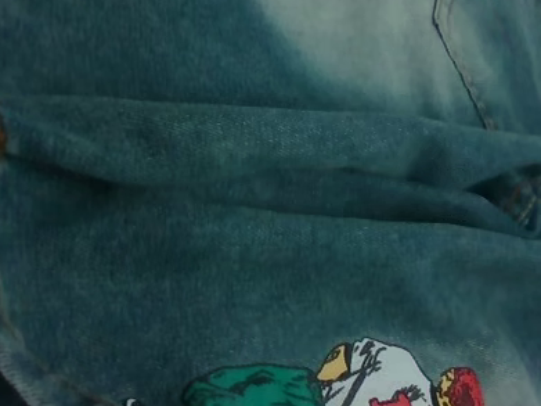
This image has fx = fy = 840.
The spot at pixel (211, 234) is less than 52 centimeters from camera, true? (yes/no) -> Yes
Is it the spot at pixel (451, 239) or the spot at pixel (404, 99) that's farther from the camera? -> The spot at pixel (404, 99)
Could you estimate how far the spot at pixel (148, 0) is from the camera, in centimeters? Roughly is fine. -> 27 centimeters
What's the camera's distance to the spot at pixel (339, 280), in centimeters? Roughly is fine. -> 27 centimeters
